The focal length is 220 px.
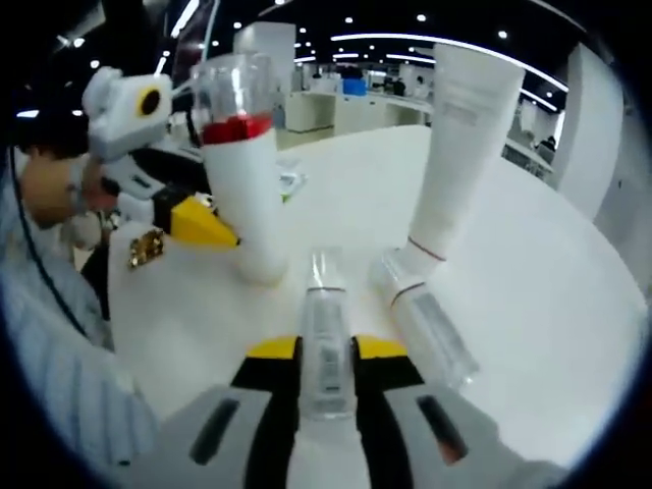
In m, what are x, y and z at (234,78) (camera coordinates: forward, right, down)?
(0.070, -0.043, -0.076)

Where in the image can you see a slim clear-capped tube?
(326, 337)

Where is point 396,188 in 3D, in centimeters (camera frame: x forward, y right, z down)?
(31.8, 11.1, -8.5)

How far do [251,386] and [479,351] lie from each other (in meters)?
0.172

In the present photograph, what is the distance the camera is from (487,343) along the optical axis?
13.1cm

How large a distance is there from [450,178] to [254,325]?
0.580 ft

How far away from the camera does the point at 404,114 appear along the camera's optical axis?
233.3cm

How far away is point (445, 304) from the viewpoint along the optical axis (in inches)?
6.43

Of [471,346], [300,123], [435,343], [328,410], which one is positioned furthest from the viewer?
[300,123]

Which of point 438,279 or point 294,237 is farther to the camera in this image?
point 294,237

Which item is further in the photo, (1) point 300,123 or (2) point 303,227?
(1) point 300,123

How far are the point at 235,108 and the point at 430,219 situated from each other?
0.145 metres

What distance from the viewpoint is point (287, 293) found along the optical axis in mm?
173

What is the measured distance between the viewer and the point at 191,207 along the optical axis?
0.112m

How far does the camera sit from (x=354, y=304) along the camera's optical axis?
16.6 cm

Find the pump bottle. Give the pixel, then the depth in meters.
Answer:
(242, 173), 0.101 meters

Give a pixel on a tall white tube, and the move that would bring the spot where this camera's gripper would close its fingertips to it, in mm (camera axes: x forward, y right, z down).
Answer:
[459,143], offset (-25, 71, -117)

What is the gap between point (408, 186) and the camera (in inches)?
12.81

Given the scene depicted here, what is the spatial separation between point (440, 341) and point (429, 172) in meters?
0.114

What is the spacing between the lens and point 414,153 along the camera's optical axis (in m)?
0.471
